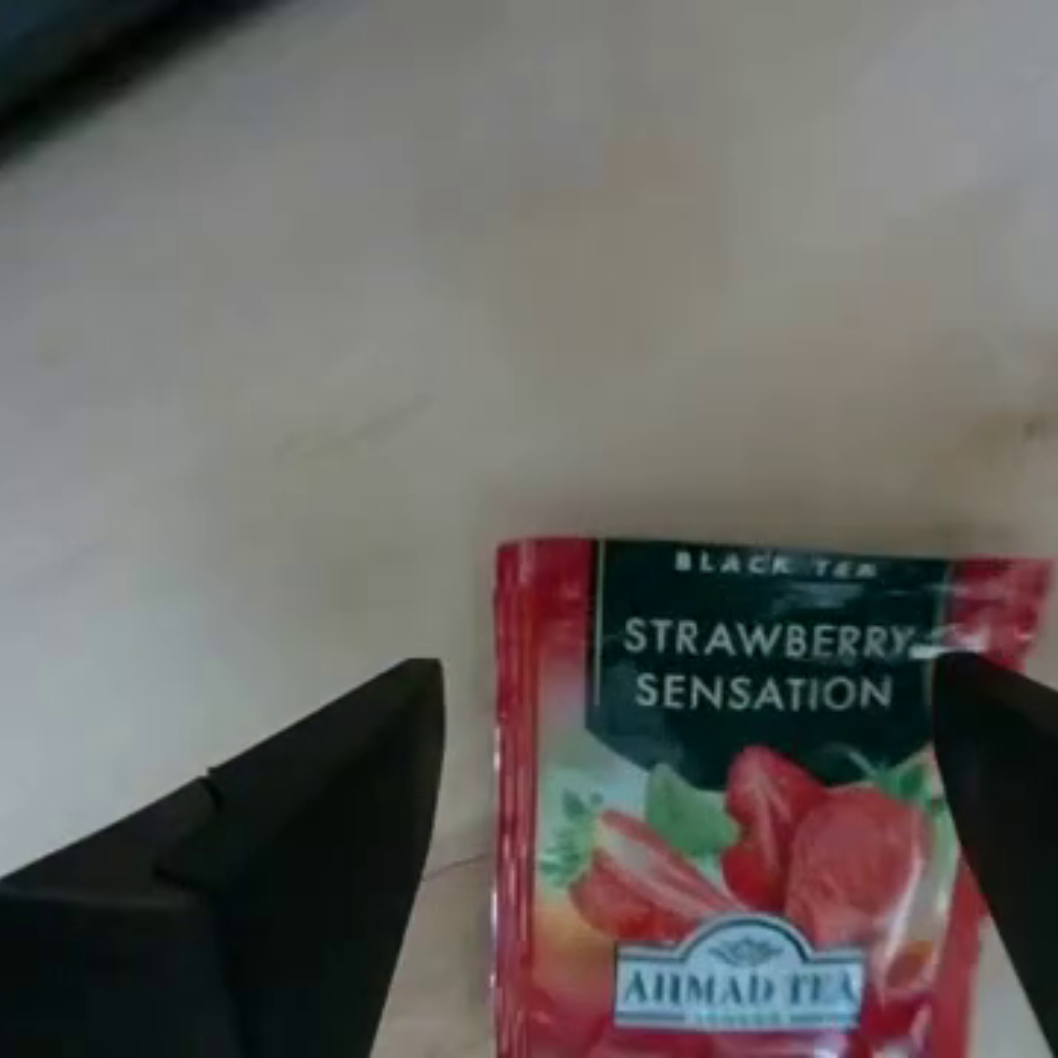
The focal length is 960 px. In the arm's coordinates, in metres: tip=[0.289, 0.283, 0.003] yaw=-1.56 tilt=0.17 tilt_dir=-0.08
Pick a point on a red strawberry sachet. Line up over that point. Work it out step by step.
Red strawberry sachet: at (756, 780)
Where the gripper would land: (693, 693)
Error right in the picture ~ 0.008 m
Error up in the picture ~ -0.012 m
Picture right, in the arm's axes = (cos(yaw), sin(yaw)) = (cos(-1.56), sin(-1.56)) = (0.011, -1.000)
Picture up, in the arm's axes = (-sin(yaw), cos(yaw)) = (1.000, 0.011)
Move = error right * picture right + error up * picture up = 0.008 * (0.011, -1.000) + (-0.012) * (1.000, 0.011) = (-0.012, -0.008) m
Target = tip + move = (0.289, 0.283) + (-0.012, -0.008) = (0.277, 0.275) m
Length of the move = sqrt((-0.012)**2 + (-0.008)**2) = 0.014 m
Lined up before moving (within 0.02 m)? 0.014 < 0.02, so yes
